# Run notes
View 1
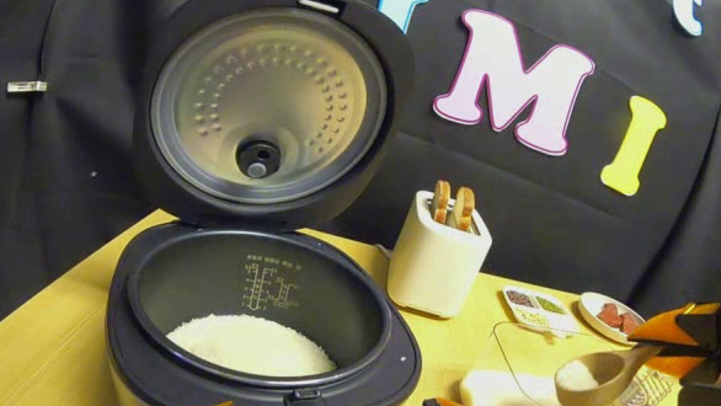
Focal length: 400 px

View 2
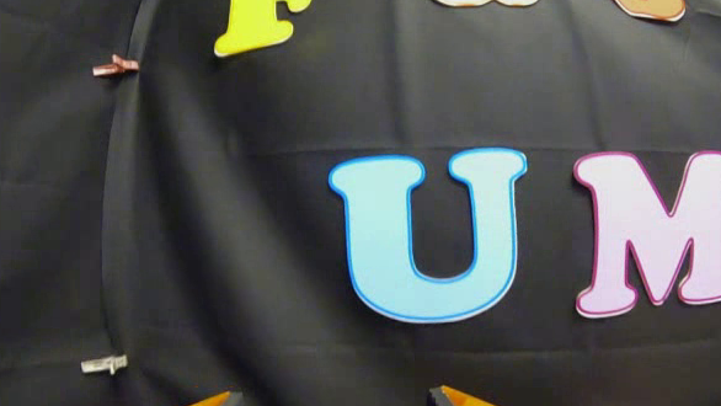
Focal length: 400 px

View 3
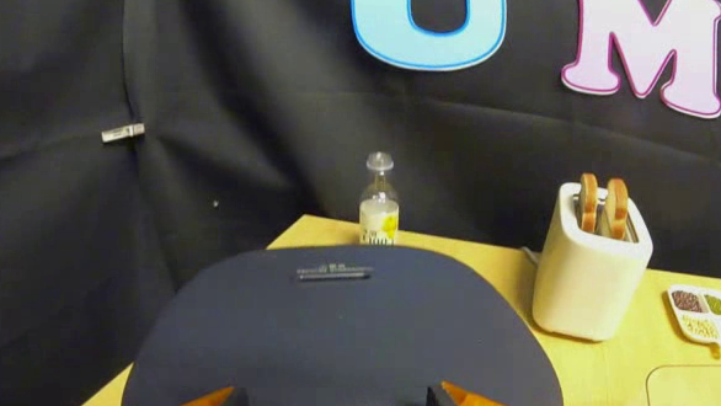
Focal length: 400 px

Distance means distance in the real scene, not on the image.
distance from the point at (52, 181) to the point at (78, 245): 0.163 m
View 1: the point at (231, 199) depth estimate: 0.350 m
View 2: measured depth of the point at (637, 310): 0.505 m
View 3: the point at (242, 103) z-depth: 0.730 m
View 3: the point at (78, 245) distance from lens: 0.650 m
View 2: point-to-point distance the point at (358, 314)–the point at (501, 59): 0.549 m
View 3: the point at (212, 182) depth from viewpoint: 0.809 m
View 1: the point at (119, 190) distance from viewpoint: 0.748 m
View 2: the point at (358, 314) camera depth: 0.594 m
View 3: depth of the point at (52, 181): 0.585 m
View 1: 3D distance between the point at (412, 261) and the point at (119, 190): 0.645 m
